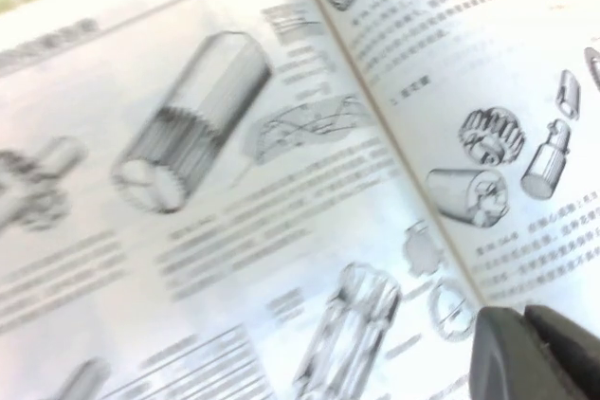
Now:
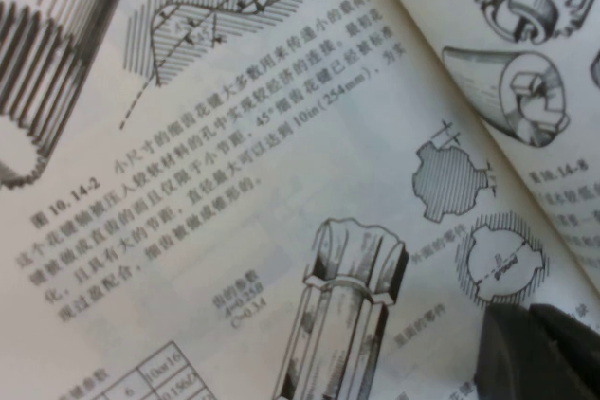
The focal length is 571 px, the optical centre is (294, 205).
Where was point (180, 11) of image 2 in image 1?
[279, 126]
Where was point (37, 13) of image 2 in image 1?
[194, 116]
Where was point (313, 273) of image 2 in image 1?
[337, 297]
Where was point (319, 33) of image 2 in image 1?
[356, 152]
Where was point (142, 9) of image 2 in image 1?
[257, 122]
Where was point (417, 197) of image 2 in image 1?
[405, 259]
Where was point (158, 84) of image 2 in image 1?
[258, 164]
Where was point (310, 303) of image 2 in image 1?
[332, 317]
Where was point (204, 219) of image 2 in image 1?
[273, 250]
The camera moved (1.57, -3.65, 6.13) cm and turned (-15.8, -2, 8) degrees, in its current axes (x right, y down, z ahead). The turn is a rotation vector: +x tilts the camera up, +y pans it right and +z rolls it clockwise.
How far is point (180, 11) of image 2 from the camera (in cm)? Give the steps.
Same point in image 1: (279, 126)
Lens distortion: small
With the camera's turn undone = (279, 126) rotated by (15.8, 2, -8) degrees = (275, -43)
Disparity in x = 275 − 180 = 95 px
Pixels from centre = 275 − 294 = -19 px
Depth = (focal length × move right − pixels from centre × move ahead) ÷ disparity = (571 × 1.57 − (-19) × 6.13) ÷ 95 = (896.47 − (-116.47)) ÷ 95 = 1012.94 ÷ 95 = 10.7 cm
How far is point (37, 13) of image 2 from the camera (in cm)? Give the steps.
Same point in image 1: (194, 116)
Lens distortion: small
With the camera's turn undone = (194, 116) rotated by (15.8, 2, -8) degrees = (183, -40)
Disparity in x = 183 − 37 = 146 px
Pixels from centre = 183 − 294 = -111 px
Depth = (focal length × move right − pixels from centre × move ahead) ÷ disparity = (571 × 1.57 − (-111) × 6.13) ÷ 146 = (896.47 − (-680.43)) ÷ 146 = 1576.9 ÷ 146 = 10.8 cm
